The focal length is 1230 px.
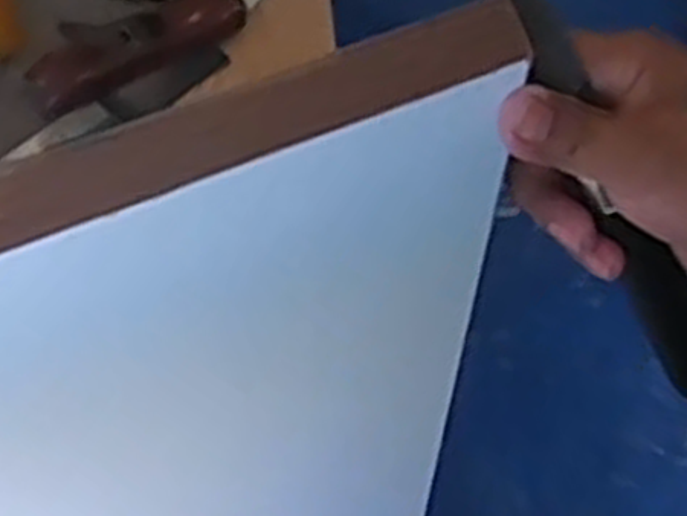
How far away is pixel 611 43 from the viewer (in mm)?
409

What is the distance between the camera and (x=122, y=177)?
0.350m

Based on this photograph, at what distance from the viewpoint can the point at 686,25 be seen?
1.808m

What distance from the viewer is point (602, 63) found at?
413 millimetres

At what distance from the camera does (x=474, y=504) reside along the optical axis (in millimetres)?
1458

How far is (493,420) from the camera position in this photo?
148.0cm

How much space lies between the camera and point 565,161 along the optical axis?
404 mm

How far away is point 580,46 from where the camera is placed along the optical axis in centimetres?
41.1
